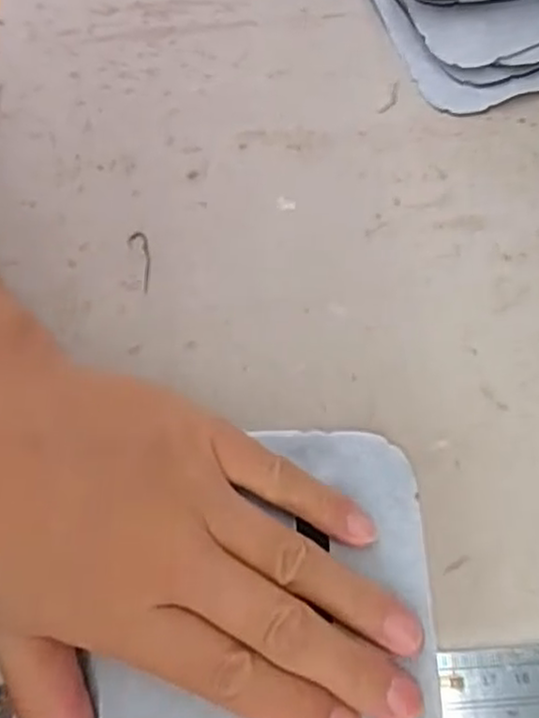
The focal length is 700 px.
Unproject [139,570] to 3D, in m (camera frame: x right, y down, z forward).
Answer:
(-0.036, 0.059, 0.224)

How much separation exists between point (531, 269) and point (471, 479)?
84mm

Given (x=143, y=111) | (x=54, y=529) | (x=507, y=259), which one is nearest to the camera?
(x=54, y=529)

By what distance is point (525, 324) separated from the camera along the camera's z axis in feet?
0.85

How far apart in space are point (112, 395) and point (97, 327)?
0.05m

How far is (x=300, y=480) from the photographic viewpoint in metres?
0.24

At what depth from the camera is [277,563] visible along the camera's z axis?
229mm

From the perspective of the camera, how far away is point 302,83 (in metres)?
0.29

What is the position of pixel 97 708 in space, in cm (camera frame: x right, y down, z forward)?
(-5.0, 10.4, 24.3)

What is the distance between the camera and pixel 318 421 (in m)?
0.26

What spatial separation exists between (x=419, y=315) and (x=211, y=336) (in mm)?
80

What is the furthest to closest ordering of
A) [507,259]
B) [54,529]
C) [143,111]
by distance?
1. [143,111]
2. [507,259]
3. [54,529]

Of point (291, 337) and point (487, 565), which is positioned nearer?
point (487, 565)

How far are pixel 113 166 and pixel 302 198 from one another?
81mm

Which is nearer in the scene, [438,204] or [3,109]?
[438,204]

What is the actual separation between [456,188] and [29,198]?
0.577 ft

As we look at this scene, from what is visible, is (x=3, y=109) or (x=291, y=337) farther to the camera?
(x=3, y=109)

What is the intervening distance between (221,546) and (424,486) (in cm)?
7.2

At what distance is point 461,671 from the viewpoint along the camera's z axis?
236 mm

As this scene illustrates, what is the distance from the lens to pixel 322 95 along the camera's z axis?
292 mm

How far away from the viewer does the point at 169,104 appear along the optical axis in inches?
11.75

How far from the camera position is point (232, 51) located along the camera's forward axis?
0.992 ft

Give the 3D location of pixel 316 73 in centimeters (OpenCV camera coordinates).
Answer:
(2.1, -12.8, 29.5)
